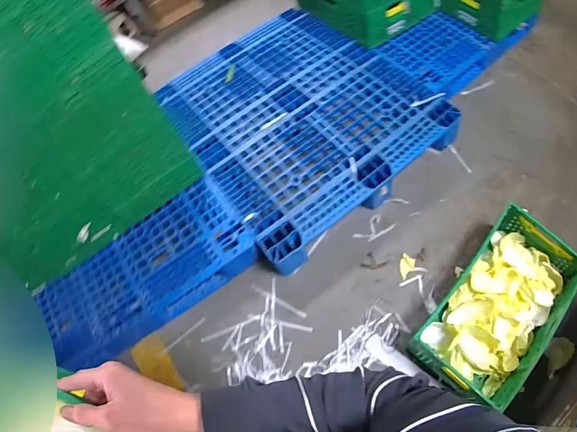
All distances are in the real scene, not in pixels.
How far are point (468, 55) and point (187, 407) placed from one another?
188.7 centimetres

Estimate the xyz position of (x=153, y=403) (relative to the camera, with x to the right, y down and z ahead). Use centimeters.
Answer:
(-10.8, 16.3, 28.5)

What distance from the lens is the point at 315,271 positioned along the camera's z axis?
140.4 cm

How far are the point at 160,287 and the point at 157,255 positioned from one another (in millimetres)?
127

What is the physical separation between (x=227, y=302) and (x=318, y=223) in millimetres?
441

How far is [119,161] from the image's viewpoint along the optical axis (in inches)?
46.84

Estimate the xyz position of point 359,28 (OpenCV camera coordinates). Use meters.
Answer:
(0.343, -0.816, 1.545)

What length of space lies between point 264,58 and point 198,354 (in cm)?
135.2

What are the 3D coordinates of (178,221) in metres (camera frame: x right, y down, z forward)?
(-0.420, 0.023, 1.440)

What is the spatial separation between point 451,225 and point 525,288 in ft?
1.294

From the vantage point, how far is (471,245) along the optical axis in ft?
4.407

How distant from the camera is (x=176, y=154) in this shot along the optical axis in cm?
133.8

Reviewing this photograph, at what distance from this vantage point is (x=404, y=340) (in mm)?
1251

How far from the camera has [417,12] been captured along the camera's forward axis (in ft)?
5.360

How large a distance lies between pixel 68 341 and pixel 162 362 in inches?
15.10

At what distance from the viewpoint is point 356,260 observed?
4.630 ft

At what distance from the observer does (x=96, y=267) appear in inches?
53.78

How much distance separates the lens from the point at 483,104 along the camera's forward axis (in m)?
1.491
